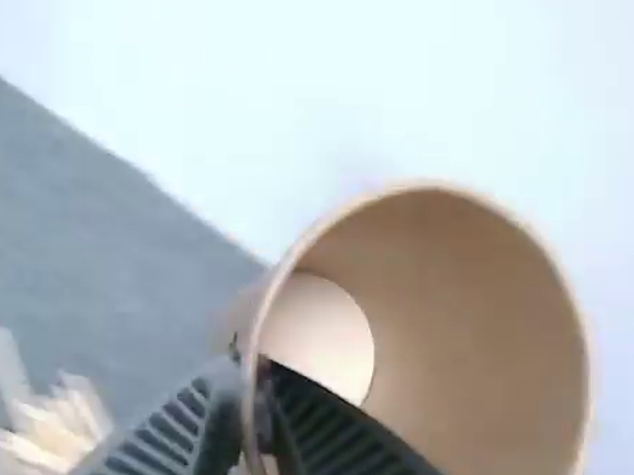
Question: What distance separates the point at (492, 77) from the camera?
[A] 0.421 m
[B] 0.702 m
Answer: A

Question: What distance separates the point at (284, 145) from the camera?
[A] 0.728 m
[B] 0.490 m
Answer: B

Question: What distance separates the point at (135, 323) from the camera?
[A] 0.437 m
[B] 0.202 m
Answer: A

Question: What distance separates the point at (563, 126) from the camera?
[A] 0.196 m
[B] 0.089 m
[C] 0.430 m
Answer: C

